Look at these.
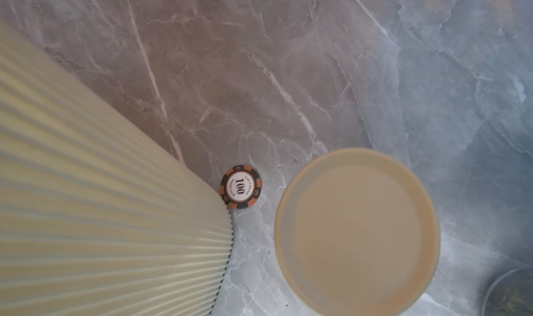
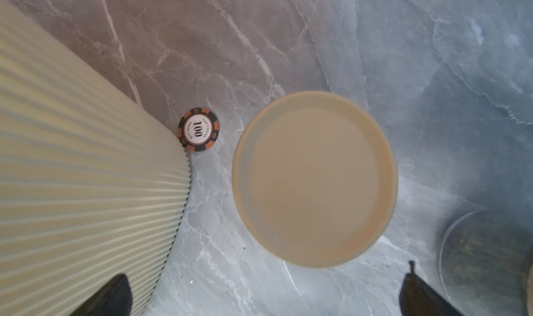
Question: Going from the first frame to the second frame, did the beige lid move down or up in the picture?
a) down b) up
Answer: b

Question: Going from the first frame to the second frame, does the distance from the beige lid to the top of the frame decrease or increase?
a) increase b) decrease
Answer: b

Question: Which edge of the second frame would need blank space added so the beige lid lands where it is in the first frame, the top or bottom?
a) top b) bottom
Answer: a

